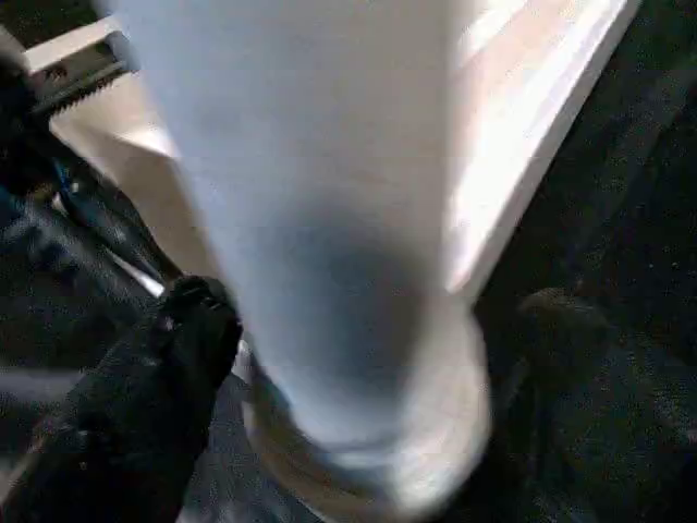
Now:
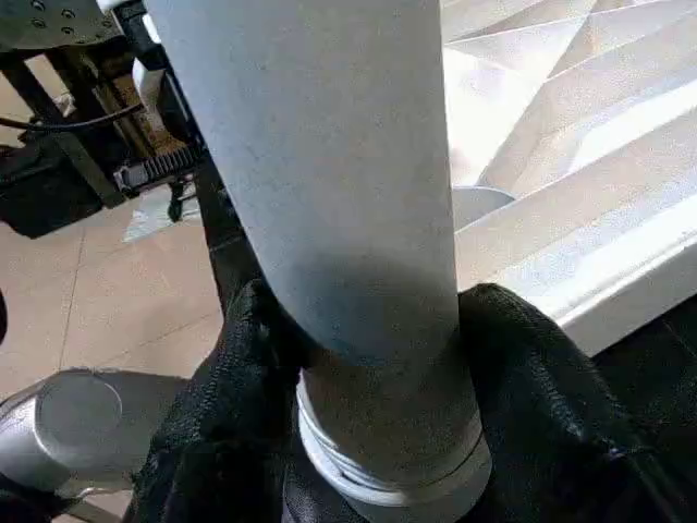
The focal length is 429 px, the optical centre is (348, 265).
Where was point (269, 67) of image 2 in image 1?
moved
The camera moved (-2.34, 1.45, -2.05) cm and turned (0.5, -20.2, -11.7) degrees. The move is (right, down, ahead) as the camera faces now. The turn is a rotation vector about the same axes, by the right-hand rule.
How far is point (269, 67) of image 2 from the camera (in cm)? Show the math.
Same point in image 1: it moved, so can't triangulate
Depth ≈ 6.4 cm
